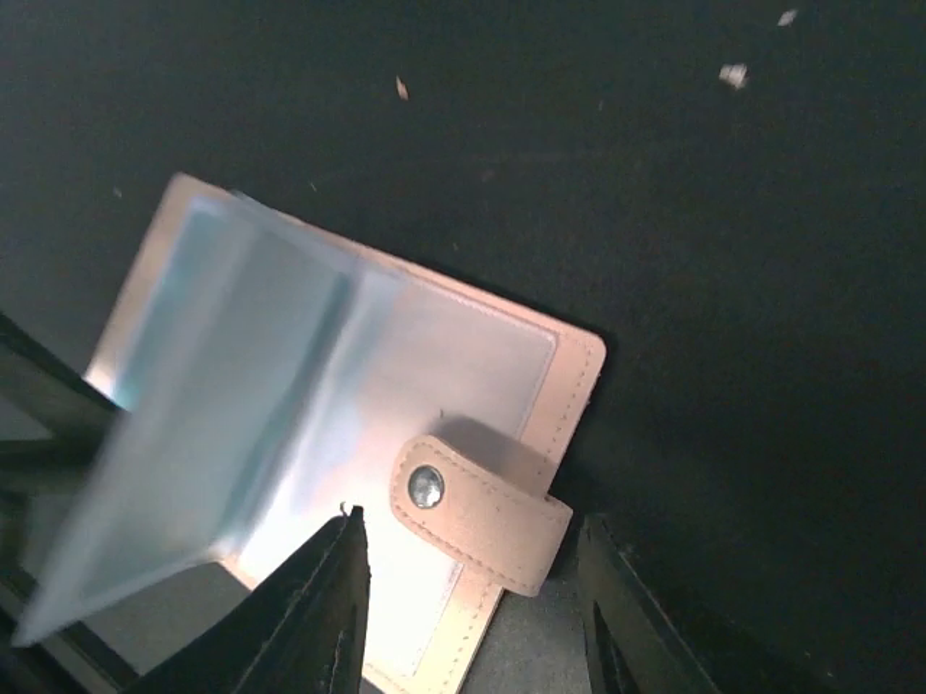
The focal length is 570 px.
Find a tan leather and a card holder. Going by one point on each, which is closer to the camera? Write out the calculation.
Tan leather: at (507, 531), depth ≈ 13.3 cm
Card holder: at (294, 367), depth ≈ 16.2 cm
Depths: 13.3 < 16.2
Closer to the camera: tan leather
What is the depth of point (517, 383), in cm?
14.2
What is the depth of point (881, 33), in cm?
13.1
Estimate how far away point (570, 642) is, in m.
0.134
